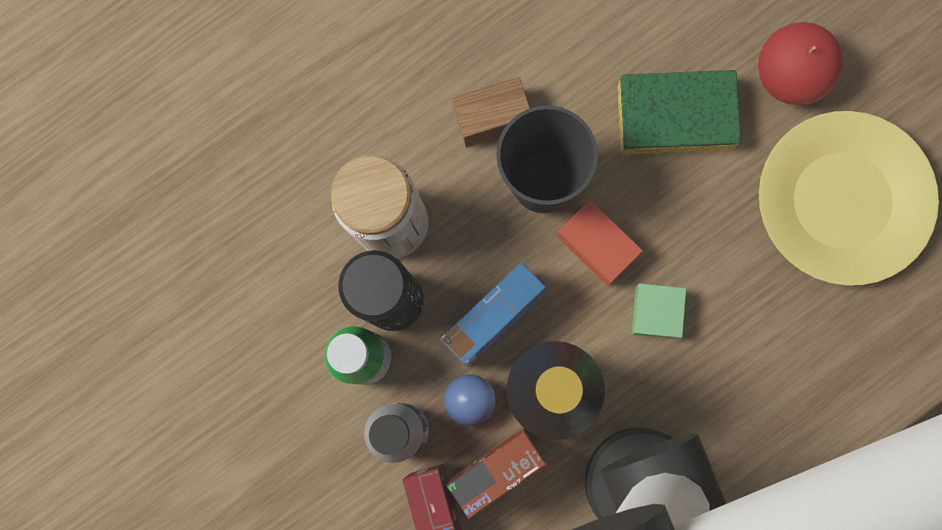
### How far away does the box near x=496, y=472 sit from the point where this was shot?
About 79.7 cm

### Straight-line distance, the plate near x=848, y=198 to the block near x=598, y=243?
About 22.2 cm

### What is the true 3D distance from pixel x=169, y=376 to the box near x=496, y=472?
About 30.9 cm

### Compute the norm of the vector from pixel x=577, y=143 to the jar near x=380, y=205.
About 18.0 cm

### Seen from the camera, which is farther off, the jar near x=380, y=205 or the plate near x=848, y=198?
The plate

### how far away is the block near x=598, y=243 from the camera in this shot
About 87.8 cm

